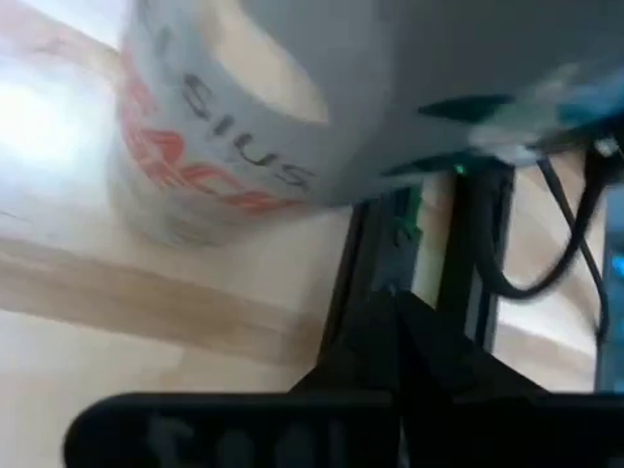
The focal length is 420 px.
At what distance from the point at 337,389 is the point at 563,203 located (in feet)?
0.928

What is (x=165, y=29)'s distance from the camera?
0.233ft

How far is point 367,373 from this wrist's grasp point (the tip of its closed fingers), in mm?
46

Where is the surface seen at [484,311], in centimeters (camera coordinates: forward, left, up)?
(22.7, -9.6, -4.3)

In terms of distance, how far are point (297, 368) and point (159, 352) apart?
0.183 feet

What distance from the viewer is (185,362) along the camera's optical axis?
15.9 centimetres

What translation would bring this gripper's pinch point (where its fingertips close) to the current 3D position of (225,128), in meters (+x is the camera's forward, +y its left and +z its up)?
(-0.035, 0.036, 0.037)

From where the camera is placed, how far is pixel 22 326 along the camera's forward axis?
0.450 ft

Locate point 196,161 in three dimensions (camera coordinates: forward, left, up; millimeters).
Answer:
(87, 23, 14)

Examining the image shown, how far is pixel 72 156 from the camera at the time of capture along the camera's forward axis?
5.78 inches

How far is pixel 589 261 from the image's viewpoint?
0.985ft

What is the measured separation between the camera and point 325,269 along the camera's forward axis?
0.190 metres

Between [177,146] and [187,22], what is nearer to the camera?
[187,22]

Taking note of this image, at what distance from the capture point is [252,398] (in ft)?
0.116

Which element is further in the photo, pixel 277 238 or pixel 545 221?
pixel 545 221

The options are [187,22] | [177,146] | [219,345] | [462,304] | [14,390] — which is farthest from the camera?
[462,304]

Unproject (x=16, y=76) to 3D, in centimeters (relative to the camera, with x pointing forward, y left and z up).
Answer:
(13.9, 9.1, 4.9)

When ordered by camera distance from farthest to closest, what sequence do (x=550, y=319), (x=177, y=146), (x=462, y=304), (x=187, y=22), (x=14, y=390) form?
(x=550, y=319), (x=462, y=304), (x=14, y=390), (x=177, y=146), (x=187, y=22)

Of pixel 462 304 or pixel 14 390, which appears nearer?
pixel 14 390

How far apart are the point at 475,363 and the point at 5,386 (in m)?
0.138

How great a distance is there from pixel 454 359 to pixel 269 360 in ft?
0.391

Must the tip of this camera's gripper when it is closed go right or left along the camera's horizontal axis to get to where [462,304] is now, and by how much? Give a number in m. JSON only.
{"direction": "right", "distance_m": 0.059}

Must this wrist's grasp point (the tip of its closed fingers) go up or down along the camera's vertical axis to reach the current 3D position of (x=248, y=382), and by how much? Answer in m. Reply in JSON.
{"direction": "down", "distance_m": 0.040}

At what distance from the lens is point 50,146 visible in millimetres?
144

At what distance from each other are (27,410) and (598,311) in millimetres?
354

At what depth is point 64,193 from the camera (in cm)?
14.5

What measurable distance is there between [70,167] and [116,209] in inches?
0.75
